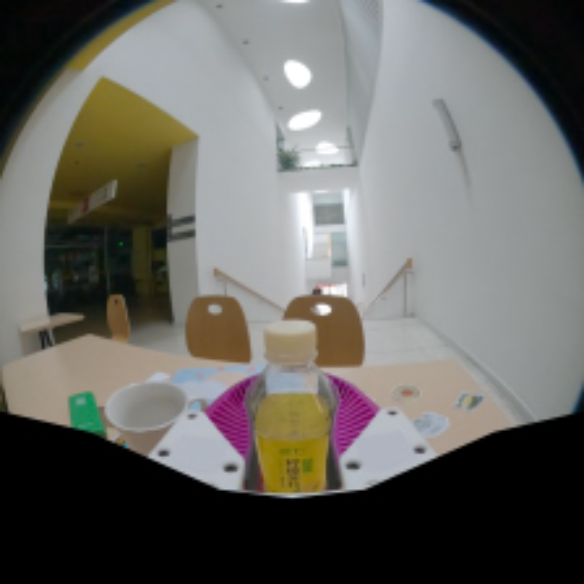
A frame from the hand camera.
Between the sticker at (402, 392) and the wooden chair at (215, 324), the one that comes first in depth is the sticker.
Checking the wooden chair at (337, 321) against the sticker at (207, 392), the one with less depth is the sticker.
